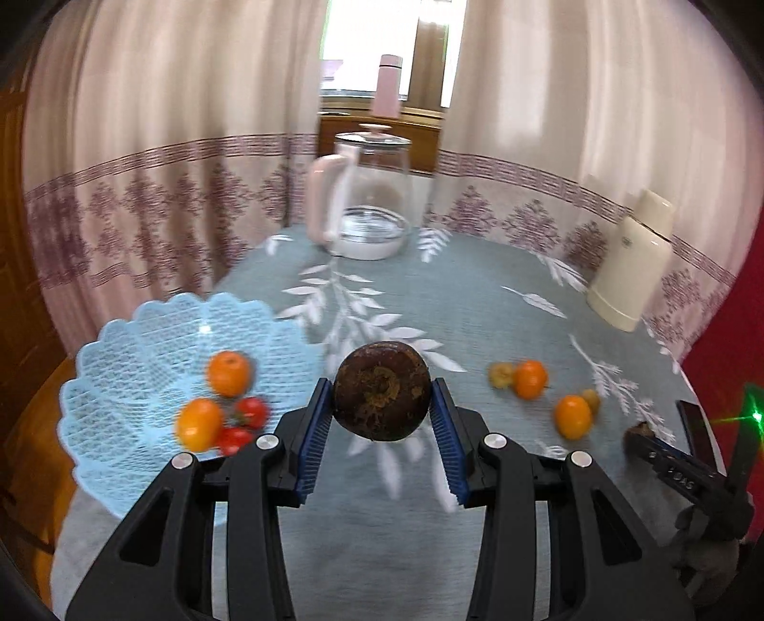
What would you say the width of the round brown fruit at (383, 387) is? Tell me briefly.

About 38 millimeters across.

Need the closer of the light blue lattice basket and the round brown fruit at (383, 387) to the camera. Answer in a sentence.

The nearer one is the round brown fruit.

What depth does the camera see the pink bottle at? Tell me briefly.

About 529 millimeters.

